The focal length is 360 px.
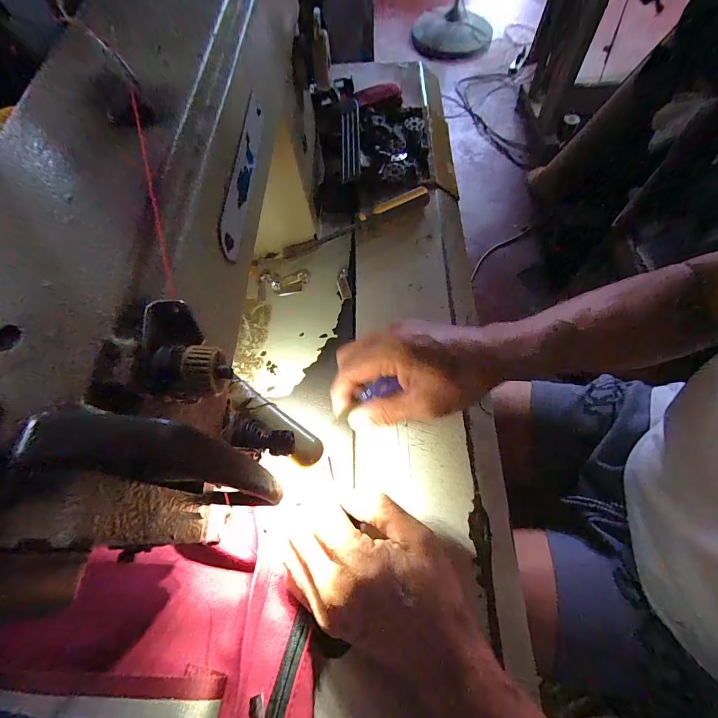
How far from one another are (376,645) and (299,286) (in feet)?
1.001

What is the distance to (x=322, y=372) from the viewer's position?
0.330m

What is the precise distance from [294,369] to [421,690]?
247 millimetres

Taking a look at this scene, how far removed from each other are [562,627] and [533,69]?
2.150 meters

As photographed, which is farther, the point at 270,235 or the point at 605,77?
the point at 605,77

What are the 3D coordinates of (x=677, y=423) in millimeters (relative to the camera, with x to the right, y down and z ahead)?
(275, 55, 314)

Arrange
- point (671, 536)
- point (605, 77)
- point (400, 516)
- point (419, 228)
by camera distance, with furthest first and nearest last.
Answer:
point (605, 77) → point (419, 228) → point (671, 536) → point (400, 516)

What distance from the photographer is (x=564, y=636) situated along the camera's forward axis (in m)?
0.353

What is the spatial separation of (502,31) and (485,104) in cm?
67.6

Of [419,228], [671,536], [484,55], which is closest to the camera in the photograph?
[671,536]

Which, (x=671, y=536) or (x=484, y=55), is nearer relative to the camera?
(x=671, y=536)

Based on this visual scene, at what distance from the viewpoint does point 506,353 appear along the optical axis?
260 mm

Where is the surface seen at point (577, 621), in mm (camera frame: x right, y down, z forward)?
(216, 259, 359)

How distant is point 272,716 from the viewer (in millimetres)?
207

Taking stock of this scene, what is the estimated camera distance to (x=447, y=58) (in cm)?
183.9

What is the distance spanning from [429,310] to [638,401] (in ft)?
0.987

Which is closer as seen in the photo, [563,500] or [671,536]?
[671,536]

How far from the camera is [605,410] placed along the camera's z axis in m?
0.444

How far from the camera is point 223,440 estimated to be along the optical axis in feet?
0.544

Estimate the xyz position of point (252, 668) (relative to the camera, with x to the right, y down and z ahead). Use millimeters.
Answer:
(-66, 191, 224)

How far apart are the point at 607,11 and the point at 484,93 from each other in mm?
598

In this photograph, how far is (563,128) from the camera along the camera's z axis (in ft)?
5.313

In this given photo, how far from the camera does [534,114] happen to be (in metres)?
1.577
